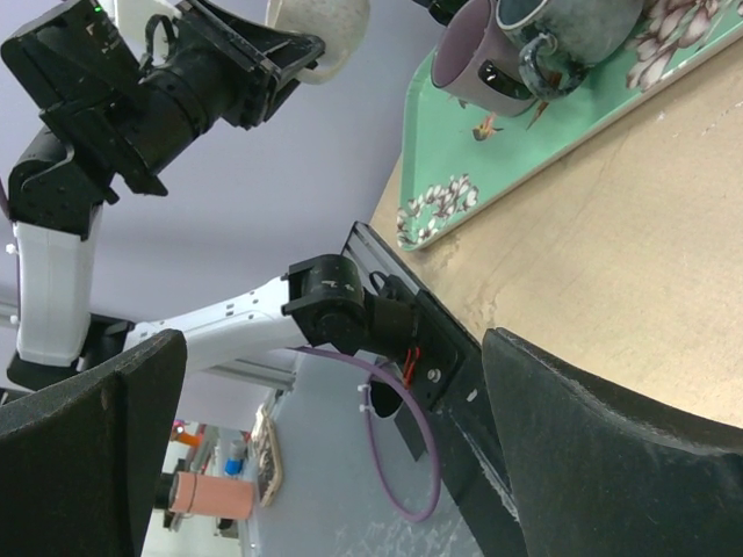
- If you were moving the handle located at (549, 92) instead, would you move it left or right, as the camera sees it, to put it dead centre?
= left
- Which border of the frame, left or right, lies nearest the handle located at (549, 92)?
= right
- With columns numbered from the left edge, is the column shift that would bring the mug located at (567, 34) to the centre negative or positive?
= negative
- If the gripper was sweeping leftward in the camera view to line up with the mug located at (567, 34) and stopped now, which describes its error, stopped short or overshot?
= overshot
